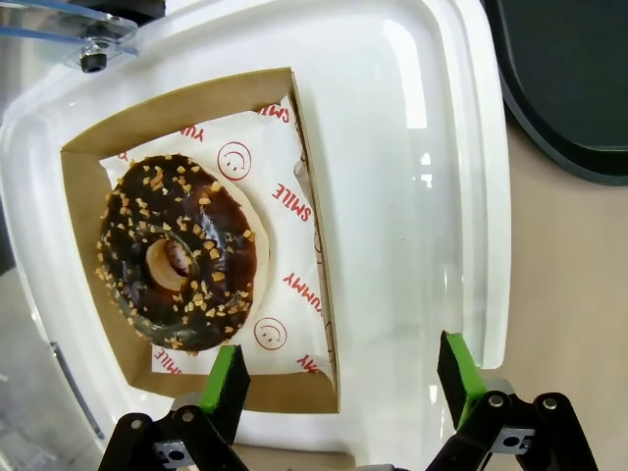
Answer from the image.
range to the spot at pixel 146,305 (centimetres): 15.3
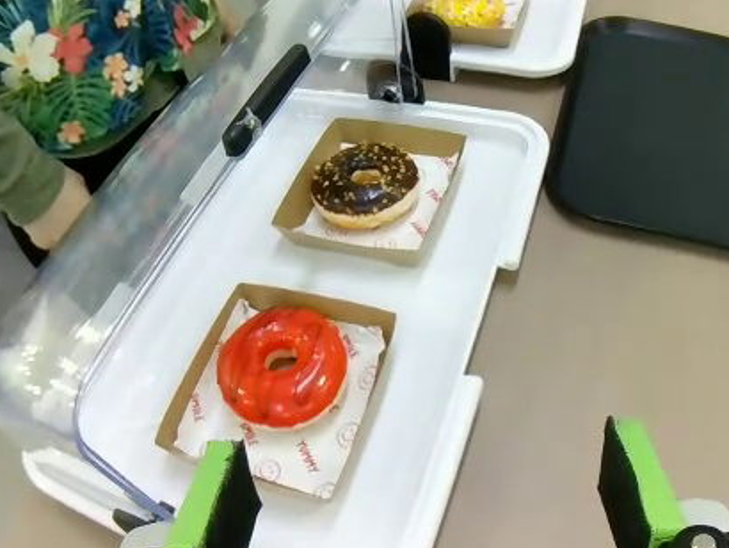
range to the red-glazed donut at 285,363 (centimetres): 45.2
